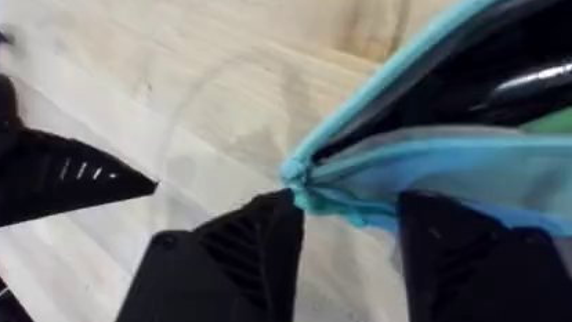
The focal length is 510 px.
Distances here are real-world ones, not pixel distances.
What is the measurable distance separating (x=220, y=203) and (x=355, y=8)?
164 millimetres

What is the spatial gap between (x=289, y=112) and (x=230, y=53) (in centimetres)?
7.3

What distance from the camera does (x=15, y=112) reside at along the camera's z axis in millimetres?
604

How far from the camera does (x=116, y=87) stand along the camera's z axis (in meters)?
0.462

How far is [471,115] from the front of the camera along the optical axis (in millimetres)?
207

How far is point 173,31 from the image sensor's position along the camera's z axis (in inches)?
15.99

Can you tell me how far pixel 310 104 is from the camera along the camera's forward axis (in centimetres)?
30.8

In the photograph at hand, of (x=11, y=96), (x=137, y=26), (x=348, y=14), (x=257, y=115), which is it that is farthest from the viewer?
(x=11, y=96)

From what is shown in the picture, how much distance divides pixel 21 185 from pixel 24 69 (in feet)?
1.372

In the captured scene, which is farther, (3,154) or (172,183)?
(172,183)

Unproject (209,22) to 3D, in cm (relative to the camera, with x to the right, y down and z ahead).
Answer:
(-5.5, -10.1, 37.7)

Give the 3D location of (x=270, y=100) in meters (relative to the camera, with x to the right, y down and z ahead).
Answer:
(-0.010, -0.040, 0.332)

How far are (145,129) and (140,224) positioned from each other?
0.257 ft

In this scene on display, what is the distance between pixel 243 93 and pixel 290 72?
0.144 ft

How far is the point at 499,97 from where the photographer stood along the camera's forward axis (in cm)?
20.2

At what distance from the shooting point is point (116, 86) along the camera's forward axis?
0.462 meters

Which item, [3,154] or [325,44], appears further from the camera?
[325,44]

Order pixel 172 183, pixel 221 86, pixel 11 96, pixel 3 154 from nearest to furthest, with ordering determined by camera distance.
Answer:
pixel 3 154, pixel 221 86, pixel 172 183, pixel 11 96

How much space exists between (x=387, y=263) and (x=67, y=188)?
160 mm

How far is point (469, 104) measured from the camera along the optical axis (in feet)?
0.674

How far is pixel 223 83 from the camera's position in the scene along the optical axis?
36.4 centimetres

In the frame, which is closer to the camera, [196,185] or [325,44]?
[325,44]

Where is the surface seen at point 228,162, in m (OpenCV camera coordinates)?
(-0.039, 0.001, 0.358)
